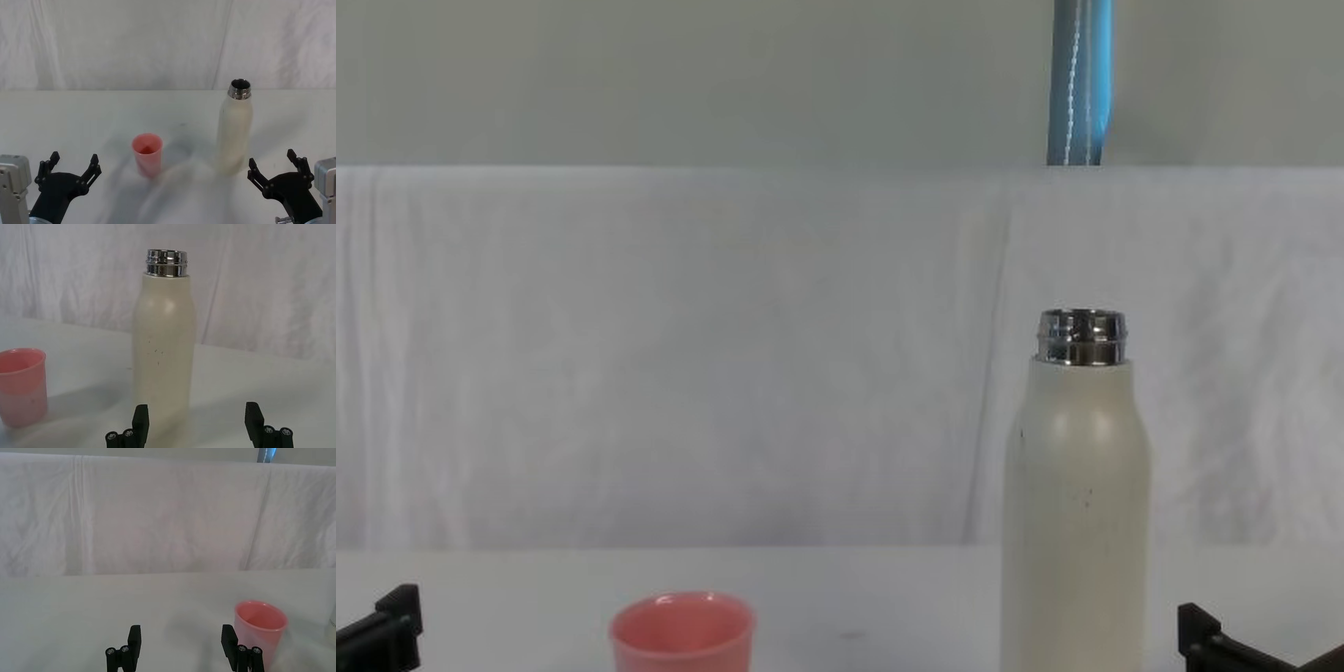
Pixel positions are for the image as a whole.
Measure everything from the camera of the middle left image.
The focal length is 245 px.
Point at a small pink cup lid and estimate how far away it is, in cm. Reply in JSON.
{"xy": [18, 385], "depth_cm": 28.4}
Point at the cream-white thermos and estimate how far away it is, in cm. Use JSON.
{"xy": [164, 359], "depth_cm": 23.4}
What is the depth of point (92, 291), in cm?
68.0
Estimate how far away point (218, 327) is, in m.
0.629
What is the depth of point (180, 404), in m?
0.261
